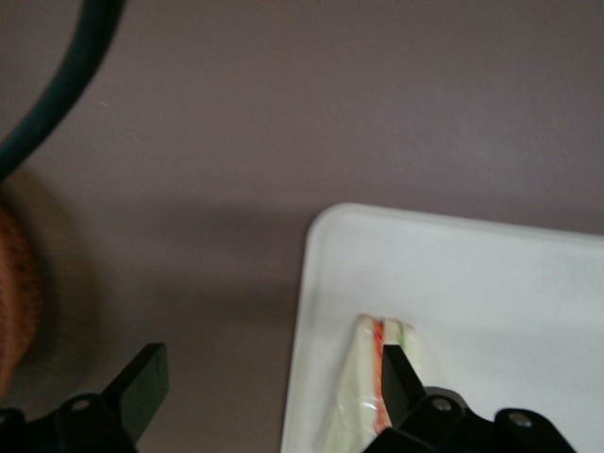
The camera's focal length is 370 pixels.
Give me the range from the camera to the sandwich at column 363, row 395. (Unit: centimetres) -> approximately 31.1 cm
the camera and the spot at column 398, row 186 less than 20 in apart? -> yes
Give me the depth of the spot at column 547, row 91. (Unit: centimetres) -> approximately 26.8 cm
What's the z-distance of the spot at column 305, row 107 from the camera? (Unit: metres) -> approximately 0.294 m
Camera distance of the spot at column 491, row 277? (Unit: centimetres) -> approximately 29.0 cm
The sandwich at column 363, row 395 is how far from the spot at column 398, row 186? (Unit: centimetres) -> approximately 17.9 cm
